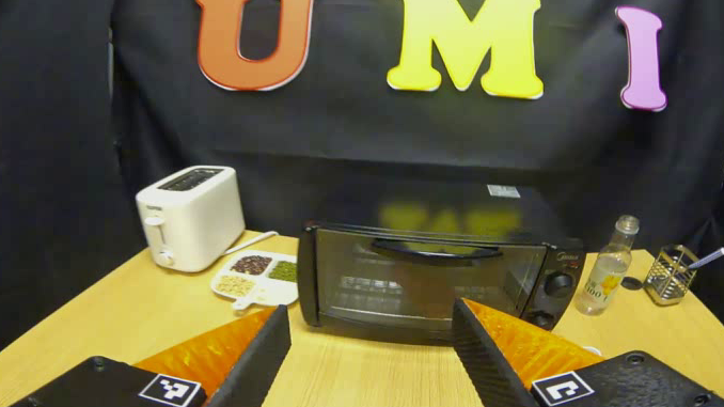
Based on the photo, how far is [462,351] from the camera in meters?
0.132

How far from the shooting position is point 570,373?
0.241 ft

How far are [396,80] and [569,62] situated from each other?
402mm

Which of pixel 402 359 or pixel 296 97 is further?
pixel 296 97

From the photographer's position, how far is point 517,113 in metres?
0.645

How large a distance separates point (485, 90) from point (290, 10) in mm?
472

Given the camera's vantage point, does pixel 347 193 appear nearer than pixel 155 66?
Yes

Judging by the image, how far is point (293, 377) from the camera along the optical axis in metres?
0.368

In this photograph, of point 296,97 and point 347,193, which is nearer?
point 347,193

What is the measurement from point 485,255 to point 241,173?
591mm

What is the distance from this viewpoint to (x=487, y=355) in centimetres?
10.4

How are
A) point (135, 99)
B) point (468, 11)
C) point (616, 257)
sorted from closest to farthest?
1. point (616, 257)
2. point (468, 11)
3. point (135, 99)

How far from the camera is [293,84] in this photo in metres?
0.676

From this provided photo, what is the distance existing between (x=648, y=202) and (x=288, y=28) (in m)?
1.016

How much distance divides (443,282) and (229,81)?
64.2 cm

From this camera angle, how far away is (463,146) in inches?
26.76

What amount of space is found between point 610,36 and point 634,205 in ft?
1.574

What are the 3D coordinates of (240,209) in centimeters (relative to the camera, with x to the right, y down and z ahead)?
(-26.2, 2.0, 70.8)

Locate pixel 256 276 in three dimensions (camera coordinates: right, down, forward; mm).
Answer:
(-177, 142, 548)

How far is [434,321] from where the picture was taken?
404mm

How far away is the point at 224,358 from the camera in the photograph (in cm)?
10.1

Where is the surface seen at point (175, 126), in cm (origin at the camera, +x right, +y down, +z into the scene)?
(-44.8, -19.5, 71.0)

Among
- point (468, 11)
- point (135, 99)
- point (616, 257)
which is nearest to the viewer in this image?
point (616, 257)
